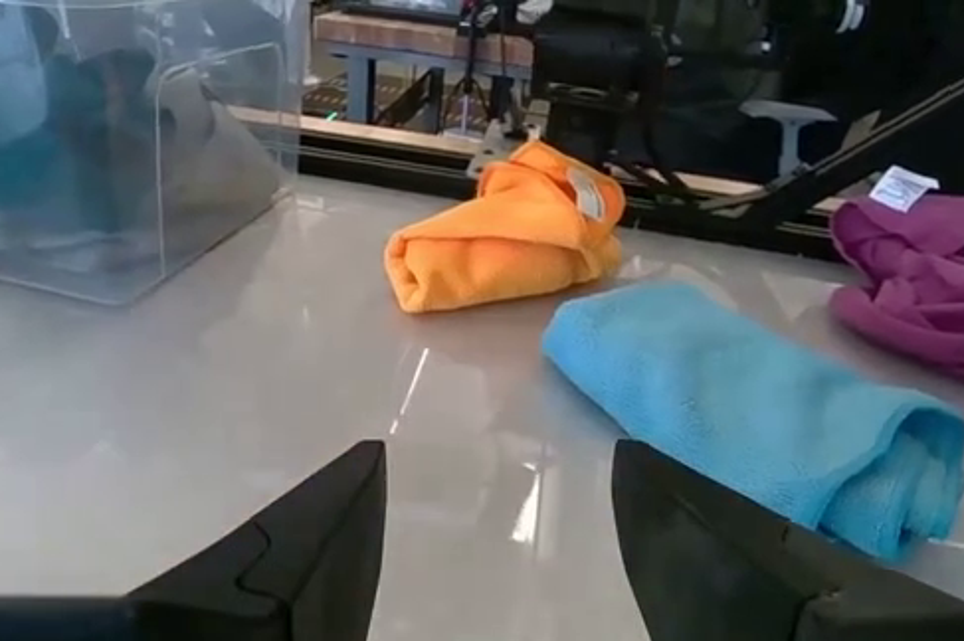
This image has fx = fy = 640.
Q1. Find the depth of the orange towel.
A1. Depth: 0.354 meters.

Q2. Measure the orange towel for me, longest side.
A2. That's around 0.143 meters.

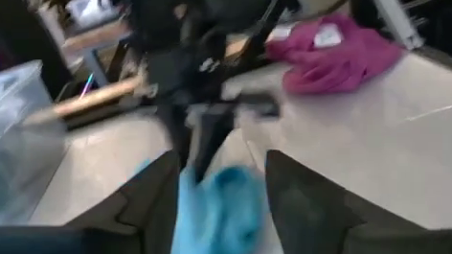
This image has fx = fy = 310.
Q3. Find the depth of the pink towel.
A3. Depth: 0.402 meters.

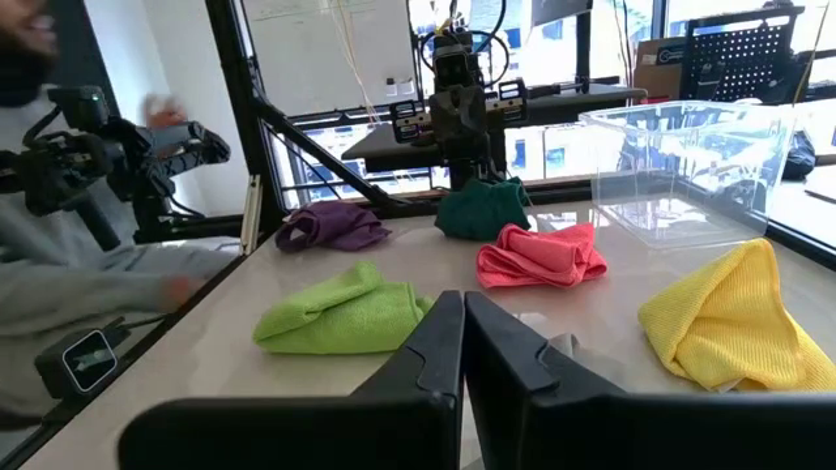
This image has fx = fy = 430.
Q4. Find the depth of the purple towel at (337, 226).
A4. Depth: 0.649 meters.

